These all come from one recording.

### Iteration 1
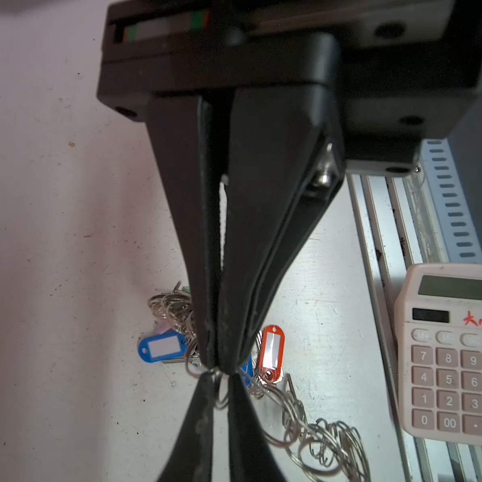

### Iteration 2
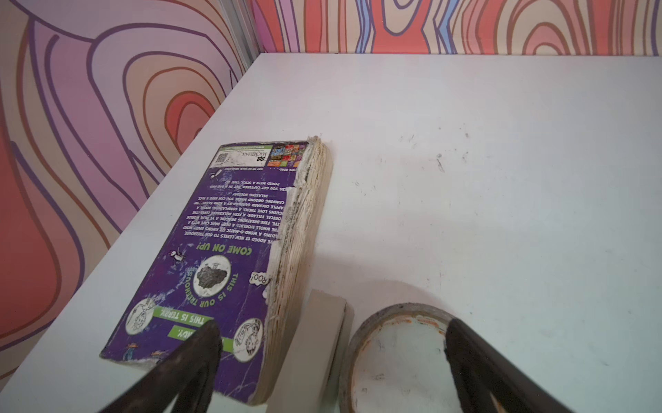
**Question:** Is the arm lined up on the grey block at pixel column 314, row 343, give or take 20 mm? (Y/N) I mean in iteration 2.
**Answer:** N

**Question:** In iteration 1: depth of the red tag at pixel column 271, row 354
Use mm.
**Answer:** about 257 mm

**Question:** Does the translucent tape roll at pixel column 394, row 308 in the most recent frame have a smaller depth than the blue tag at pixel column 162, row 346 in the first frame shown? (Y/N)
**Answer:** Y

